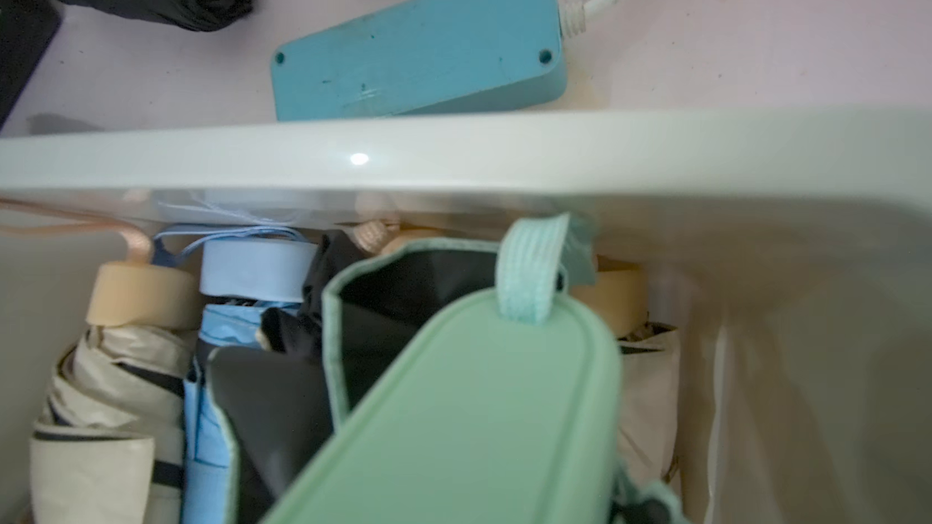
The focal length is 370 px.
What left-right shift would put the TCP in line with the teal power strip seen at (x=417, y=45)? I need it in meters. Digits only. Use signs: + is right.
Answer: -0.052
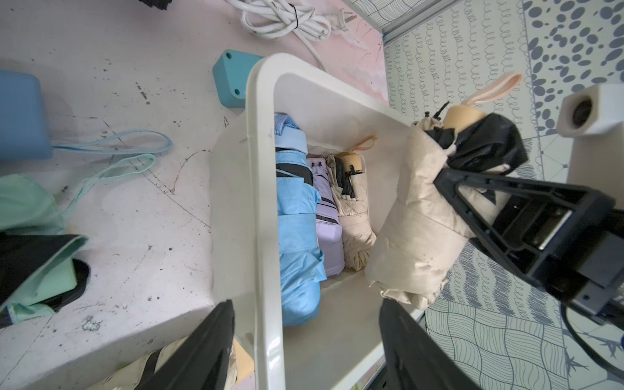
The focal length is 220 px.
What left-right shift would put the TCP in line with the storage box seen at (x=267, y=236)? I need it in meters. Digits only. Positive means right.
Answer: -0.022
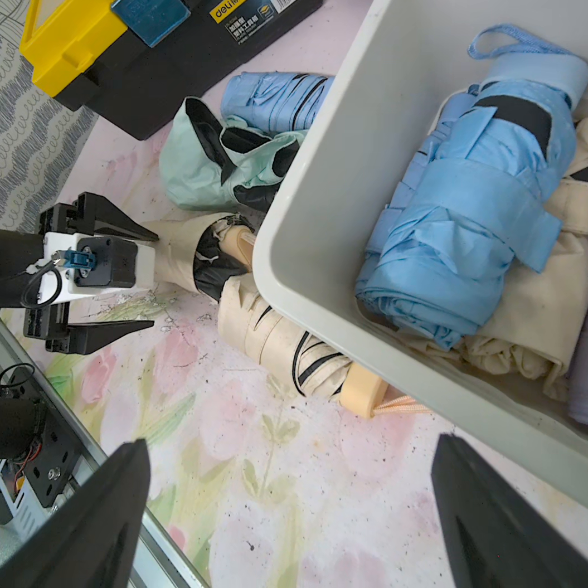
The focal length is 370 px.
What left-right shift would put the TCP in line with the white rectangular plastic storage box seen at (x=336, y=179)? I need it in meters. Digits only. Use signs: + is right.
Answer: +0.028
